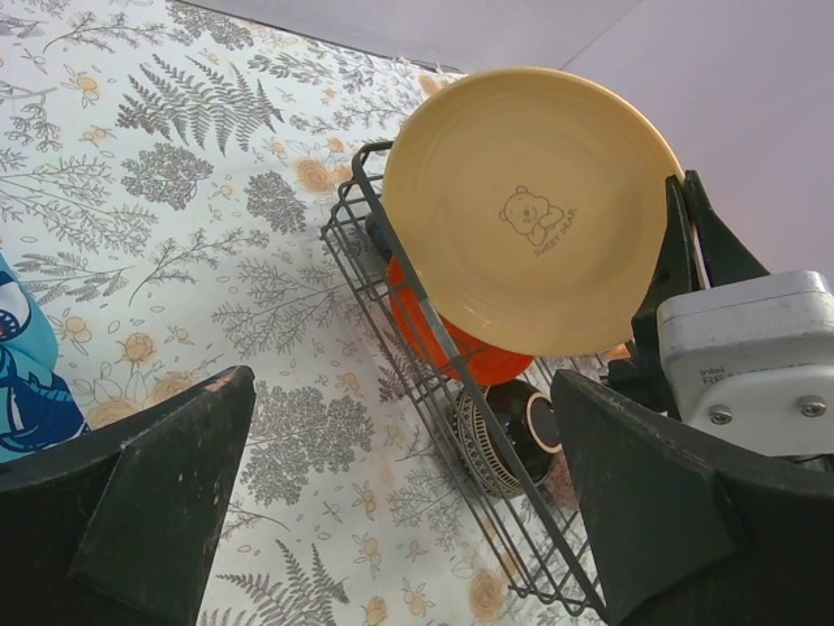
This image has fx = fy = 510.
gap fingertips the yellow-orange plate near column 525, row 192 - 22.0 centimetres.
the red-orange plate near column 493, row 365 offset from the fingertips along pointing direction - 16.7 centimetres.
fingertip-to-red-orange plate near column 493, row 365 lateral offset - Right 7.4 centimetres.
